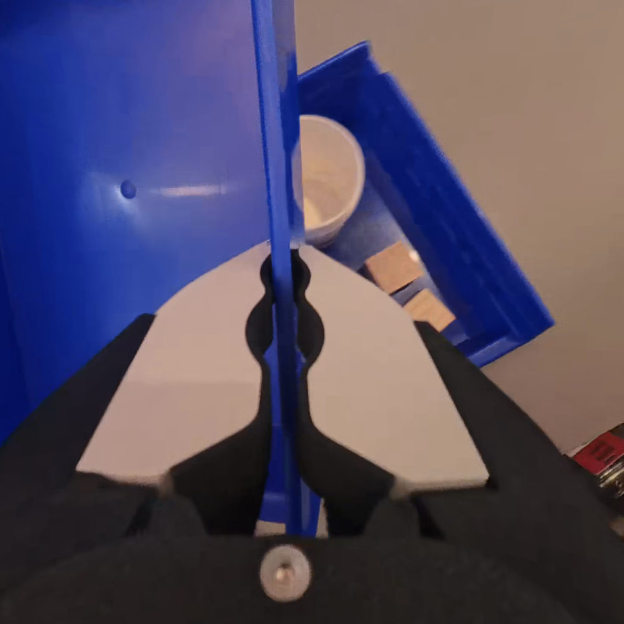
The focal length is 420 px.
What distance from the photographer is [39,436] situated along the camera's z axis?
0.221 feet

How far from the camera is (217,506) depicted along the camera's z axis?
74 mm

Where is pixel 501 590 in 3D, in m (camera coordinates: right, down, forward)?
(0.021, 0.031, 0.052)

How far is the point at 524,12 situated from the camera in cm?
44.9

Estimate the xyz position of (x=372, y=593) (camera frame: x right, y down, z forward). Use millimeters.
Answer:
(6, 31, 51)

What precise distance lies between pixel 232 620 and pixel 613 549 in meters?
0.050

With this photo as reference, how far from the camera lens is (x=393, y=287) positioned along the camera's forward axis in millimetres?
401

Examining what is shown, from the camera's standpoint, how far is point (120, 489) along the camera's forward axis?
62mm

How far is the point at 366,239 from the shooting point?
443 millimetres

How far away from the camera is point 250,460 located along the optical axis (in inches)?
2.85

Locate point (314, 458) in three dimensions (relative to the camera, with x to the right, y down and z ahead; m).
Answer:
(0.000, 0.025, 0.075)

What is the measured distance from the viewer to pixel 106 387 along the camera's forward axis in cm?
7.6

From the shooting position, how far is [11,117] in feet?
0.690
